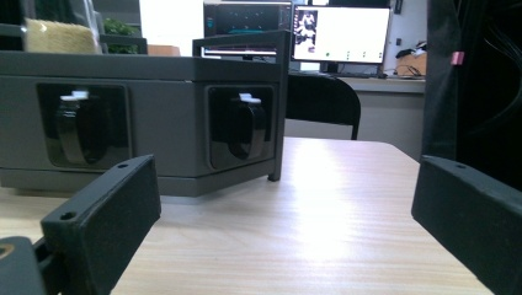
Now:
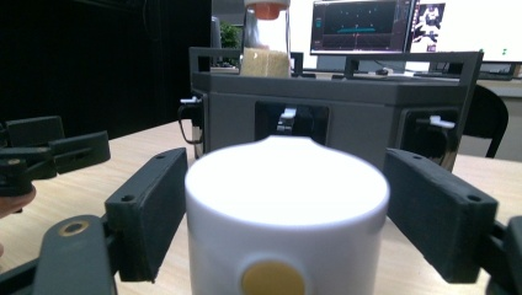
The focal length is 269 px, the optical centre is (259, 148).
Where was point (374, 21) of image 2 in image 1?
[262, 23]
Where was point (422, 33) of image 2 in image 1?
[303, 36]
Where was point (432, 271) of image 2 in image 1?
[259, 251]
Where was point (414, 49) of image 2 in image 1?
[297, 51]
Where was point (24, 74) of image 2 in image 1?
out of view
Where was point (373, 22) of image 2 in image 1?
[261, 24]
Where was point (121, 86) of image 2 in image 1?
out of view
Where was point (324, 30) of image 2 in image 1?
[216, 30]
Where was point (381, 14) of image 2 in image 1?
[266, 17]
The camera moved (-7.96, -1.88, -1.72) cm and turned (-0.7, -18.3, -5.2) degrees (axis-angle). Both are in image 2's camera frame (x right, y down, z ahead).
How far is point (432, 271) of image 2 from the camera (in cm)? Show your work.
In image 1: (259, 251)
Lens distortion: small
Without the rotation = (259, 251) rotated by (0.7, 18.3, 5.2) degrees = (338, 256)
Parallax in x = 338 - 432 = -94 px
Pixels from centre = 338 - 259 = 79 px
Depth = (focal length * move right - pixels from centre * move ahead) / parallax = (269 * (-7.96) - 79 * (-1.72)) / (-94) = (-2141.24 - (-135.88)) / (-94) = -2005.36 / (-94) = 21.3 cm
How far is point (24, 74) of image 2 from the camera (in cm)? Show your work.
In image 1: out of view, so can't triangulate
Depth by eye: about 104.5 cm
